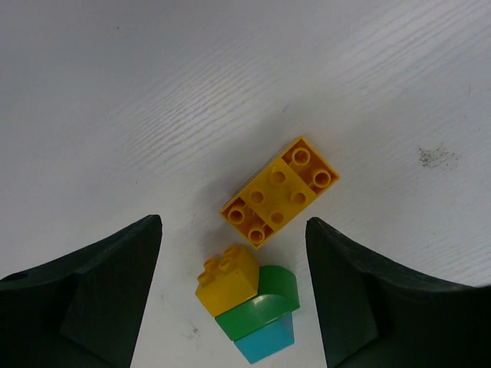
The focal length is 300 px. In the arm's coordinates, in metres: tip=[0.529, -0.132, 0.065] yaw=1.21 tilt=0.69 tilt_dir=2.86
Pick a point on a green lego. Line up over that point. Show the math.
Green lego: at (275, 300)
Going straight down, the gripper lands at: (234, 213)
Error right in the image ≈ 0.024 m
Error up in the image ≈ -0.049 m
Image right, in the arm's axes = (cos(yaw), sin(yaw)) = (cos(1.21), sin(1.21)) = (0.353, 0.936)
Image up, in the arm's axes = (-sin(yaw), cos(yaw)) = (-0.936, 0.353)
Move = error right × image right + error up × image up = 0.024 × (0.353, 0.936) + (-0.049) × (-0.936, 0.353) = (0.054, 0.005) m
New position = tip + move = (0.529, -0.132) + (0.054, 0.005) = (0.583, -0.127) m
Length of the move = √(0.054² + 0.005²) = 0.054 m
Lined up to begin with (within 0.02 m)? 0.054 ≥ 0.02, so no
